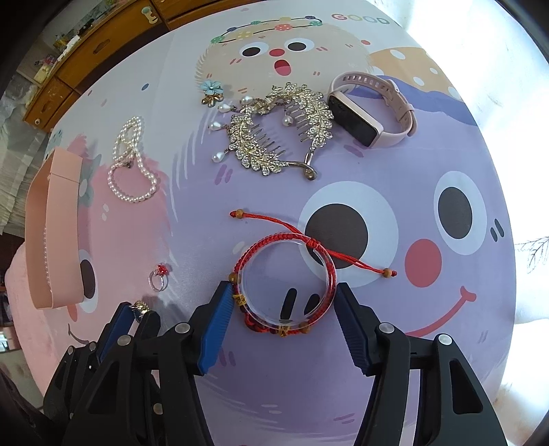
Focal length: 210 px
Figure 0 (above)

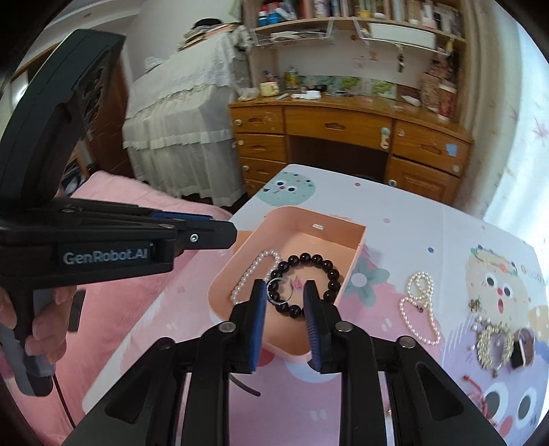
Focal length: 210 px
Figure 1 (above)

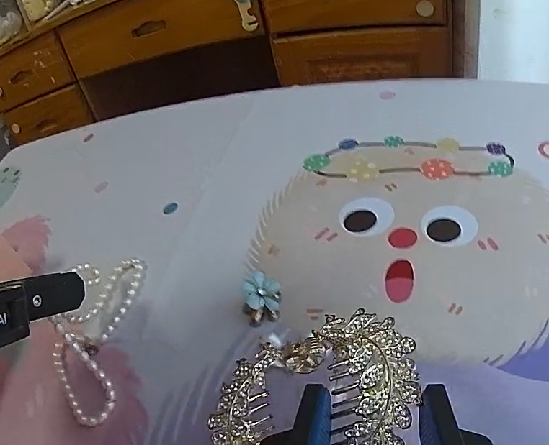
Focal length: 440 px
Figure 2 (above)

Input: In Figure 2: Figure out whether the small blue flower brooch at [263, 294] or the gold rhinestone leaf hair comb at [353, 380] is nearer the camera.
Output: The gold rhinestone leaf hair comb.
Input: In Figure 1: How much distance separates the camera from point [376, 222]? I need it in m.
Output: 0.325m.
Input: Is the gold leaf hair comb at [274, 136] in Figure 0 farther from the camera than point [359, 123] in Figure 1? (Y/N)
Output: N.
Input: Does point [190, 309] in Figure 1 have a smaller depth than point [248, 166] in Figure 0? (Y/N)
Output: N.
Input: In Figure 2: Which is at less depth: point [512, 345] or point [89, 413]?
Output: Point [512, 345].
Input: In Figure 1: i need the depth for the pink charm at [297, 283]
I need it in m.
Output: 0.260m.
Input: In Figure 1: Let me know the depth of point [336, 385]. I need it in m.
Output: 0.169m.
